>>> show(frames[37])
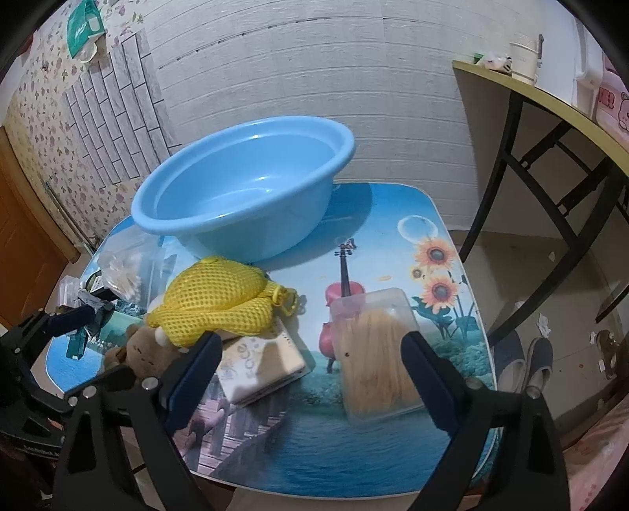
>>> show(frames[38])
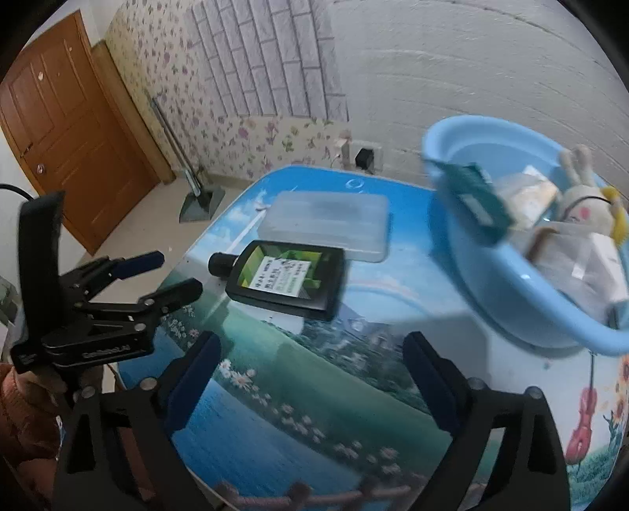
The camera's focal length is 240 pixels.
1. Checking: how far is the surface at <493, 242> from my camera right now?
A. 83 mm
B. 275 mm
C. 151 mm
A
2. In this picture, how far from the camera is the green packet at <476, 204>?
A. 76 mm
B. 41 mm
A
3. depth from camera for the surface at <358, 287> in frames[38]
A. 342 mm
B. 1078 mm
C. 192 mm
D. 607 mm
C
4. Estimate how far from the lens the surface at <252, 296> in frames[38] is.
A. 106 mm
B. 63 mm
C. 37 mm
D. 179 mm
D
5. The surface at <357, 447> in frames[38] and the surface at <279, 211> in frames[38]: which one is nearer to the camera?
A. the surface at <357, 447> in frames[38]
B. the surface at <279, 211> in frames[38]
A
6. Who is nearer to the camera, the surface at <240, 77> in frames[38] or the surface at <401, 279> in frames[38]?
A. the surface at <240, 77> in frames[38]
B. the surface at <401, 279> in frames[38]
B
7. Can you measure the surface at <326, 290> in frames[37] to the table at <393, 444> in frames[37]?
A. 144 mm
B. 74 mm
A
